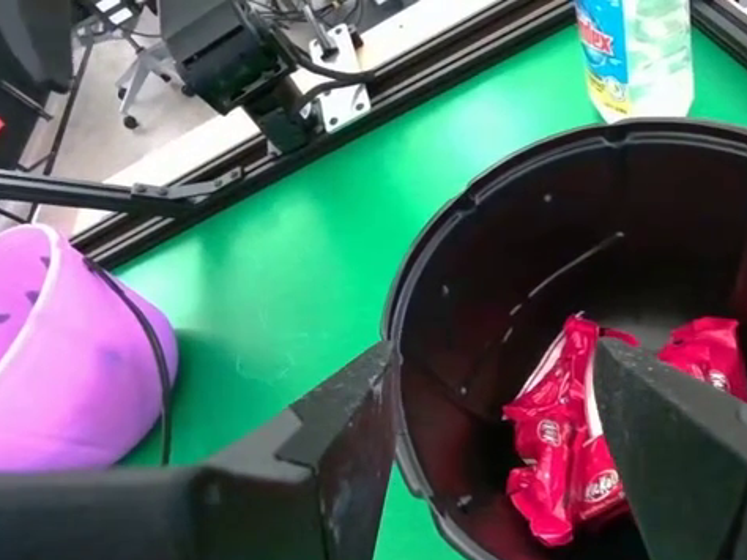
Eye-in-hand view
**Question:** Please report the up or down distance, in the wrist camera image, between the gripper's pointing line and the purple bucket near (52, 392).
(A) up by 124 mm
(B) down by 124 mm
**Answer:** B

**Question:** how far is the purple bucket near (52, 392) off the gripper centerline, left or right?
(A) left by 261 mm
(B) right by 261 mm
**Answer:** A

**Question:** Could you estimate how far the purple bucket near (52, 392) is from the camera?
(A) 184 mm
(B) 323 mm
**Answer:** B

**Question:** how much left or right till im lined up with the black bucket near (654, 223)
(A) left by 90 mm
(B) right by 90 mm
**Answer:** B

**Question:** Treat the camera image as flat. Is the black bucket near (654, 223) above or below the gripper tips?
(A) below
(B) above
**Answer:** B

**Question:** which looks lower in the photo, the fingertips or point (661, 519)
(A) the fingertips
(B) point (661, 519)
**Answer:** B

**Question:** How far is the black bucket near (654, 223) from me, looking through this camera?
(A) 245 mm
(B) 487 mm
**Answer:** A

